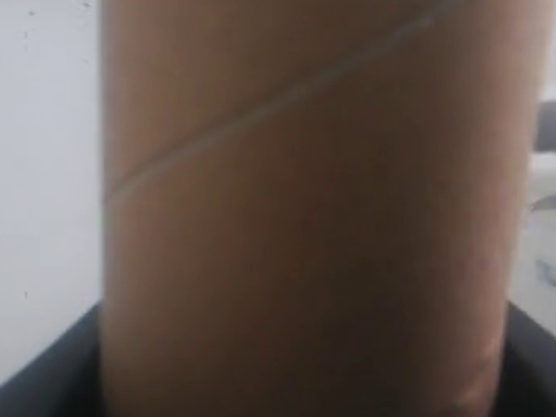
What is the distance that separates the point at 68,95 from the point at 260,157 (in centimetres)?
37.8

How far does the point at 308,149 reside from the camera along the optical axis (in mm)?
75

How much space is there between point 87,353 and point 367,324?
0.037m

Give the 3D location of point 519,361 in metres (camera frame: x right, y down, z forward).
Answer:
(0.029, 0.018, 0.094)

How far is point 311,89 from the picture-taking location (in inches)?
2.90

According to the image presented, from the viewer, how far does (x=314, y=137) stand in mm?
75

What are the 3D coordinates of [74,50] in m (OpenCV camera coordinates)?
(-0.109, -0.085, 0.424)

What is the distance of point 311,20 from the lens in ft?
0.235

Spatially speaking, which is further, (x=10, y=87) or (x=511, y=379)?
(x=10, y=87)

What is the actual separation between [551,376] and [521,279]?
0.332 metres

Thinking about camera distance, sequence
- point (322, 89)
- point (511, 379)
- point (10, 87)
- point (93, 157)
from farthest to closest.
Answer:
point (93, 157) > point (10, 87) > point (511, 379) > point (322, 89)

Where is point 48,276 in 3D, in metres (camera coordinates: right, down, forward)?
(-0.136, 0.040, 0.476)

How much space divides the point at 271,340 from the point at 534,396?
0.103ft

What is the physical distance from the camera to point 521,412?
3.63 inches

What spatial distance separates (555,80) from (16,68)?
0.407 m

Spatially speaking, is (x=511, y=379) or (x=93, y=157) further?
(x=93, y=157)

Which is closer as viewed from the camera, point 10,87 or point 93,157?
point 10,87

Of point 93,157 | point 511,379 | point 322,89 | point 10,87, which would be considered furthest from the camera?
point 93,157

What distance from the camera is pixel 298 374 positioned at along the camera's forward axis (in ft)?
0.272

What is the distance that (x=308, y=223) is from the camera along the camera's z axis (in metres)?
0.078

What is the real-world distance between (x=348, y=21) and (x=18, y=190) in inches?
15.76

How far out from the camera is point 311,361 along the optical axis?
3.25 inches

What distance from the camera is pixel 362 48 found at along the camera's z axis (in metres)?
0.073
